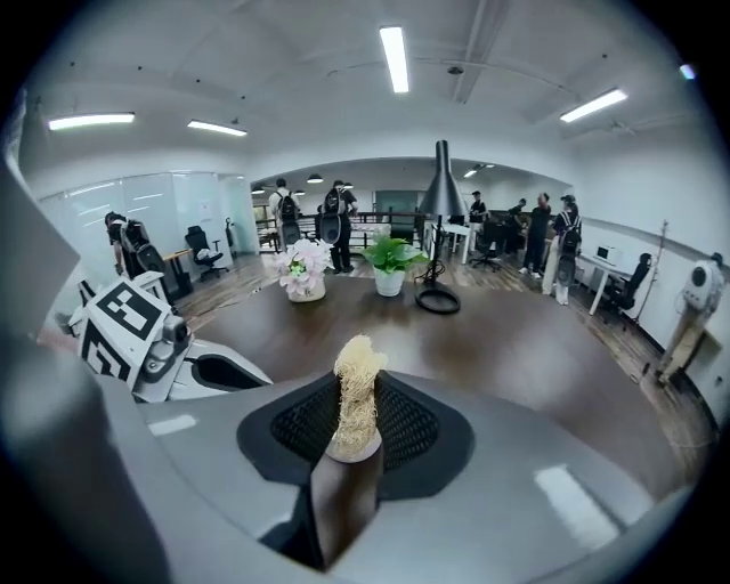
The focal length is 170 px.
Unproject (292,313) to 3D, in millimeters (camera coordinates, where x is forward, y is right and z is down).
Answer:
(481, -205, 75)

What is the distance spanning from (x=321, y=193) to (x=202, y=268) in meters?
3.40

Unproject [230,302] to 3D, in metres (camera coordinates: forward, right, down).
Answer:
(2.094, -1.863, 0.218)

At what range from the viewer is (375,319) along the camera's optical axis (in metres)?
0.45

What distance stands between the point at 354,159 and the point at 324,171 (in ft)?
3.93

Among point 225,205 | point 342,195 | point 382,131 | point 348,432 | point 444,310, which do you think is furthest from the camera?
point 225,205

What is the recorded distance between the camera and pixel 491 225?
2.62 m

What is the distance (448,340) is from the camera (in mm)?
362

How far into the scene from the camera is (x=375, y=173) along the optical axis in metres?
3.67

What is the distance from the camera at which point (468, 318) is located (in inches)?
17.01

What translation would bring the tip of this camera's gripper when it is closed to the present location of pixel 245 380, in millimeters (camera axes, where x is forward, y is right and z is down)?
(50, -122, 50)

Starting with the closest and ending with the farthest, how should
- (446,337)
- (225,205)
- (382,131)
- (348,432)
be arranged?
(348,432) → (446,337) → (382,131) → (225,205)

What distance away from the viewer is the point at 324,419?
8.1cm

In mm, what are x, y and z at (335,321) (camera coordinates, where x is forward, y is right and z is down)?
(445, -71, 88)

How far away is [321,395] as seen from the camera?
79 millimetres

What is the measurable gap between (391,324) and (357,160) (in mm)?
3741

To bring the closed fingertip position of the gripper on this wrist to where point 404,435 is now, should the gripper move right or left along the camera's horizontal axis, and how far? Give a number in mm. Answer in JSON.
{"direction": "right", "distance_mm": 27}

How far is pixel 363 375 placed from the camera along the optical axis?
98mm

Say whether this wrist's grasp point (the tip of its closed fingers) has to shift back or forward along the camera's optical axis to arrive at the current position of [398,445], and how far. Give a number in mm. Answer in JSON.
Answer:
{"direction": "back", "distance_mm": 36}

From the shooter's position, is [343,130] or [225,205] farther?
[225,205]

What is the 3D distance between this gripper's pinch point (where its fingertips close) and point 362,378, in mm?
11

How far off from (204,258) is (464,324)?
435.1 centimetres

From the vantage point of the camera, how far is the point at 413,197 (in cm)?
377.6

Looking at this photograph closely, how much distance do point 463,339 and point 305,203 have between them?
16.437 feet

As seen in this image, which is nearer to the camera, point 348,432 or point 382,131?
point 348,432

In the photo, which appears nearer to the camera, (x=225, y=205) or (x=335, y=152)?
(x=335, y=152)

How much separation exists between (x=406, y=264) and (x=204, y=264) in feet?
13.91
